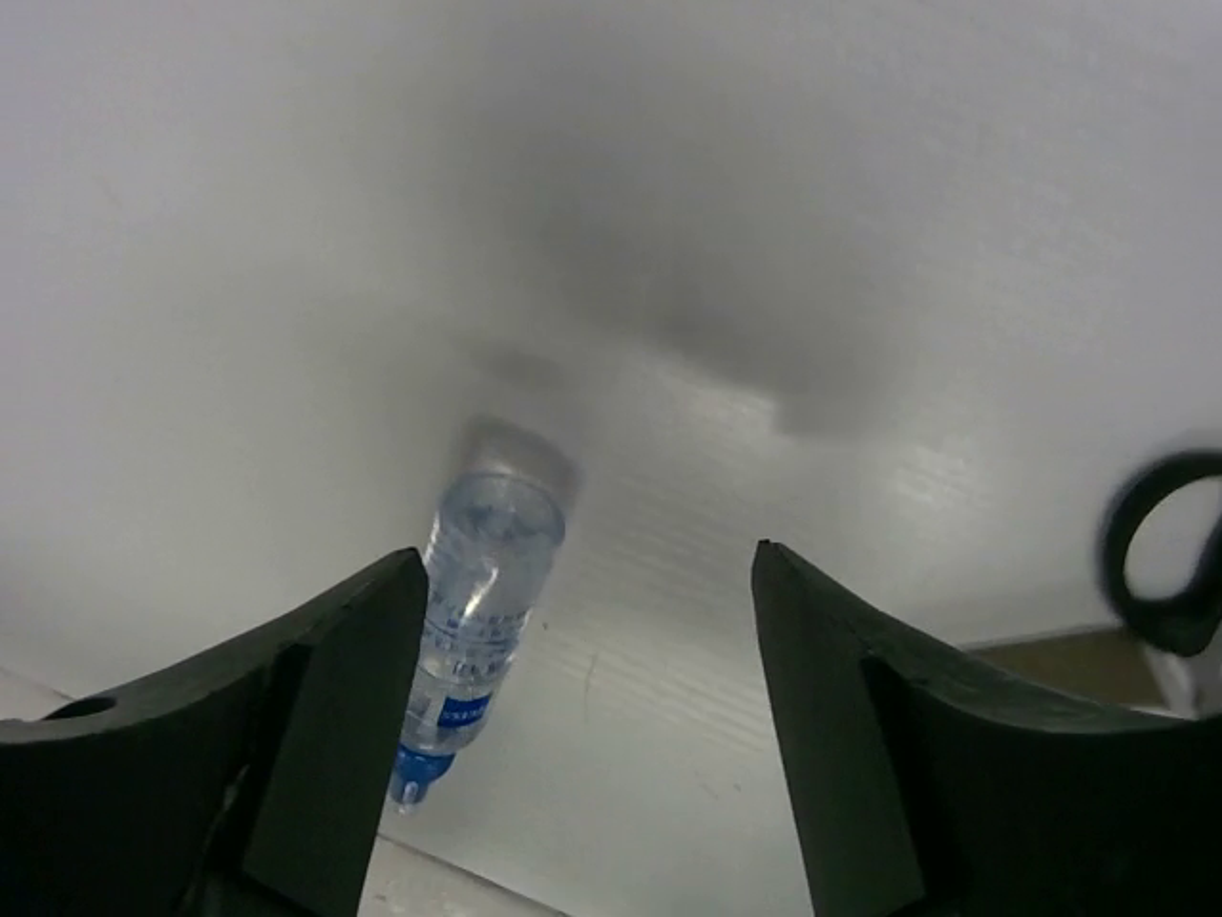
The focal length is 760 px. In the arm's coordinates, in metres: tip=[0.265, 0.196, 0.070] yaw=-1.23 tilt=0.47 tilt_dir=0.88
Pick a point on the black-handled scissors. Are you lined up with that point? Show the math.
Black-handled scissors: at (1180, 621)
Spot straight below the gripper: (637, 465)
Error right in the image ≈ 0.126 m
Error up in the image ≈ -0.025 m
Image right, in the arm's axes = (cos(yaw), sin(yaw)) = (cos(-1.23), sin(-1.23)) = (0.334, -0.942)
Image up, in the arm's axes = (-sin(yaw), cos(yaw)) = (0.942, 0.334)
Move = error right × image right + error up × image up = 0.126 × (0.334, -0.942) + (-0.025) × (0.942, 0.334) = (0.019, -0.127) m
New position = tip + move = (0.265, 0.196) + (0.019, -0.127) = (0.284, 0.069) m
Distance to move = √(0.019² + (-0.127)²) = 0.128 m
Lined up (within 0.02 m)? 0.128 ≥ 0.02, so no
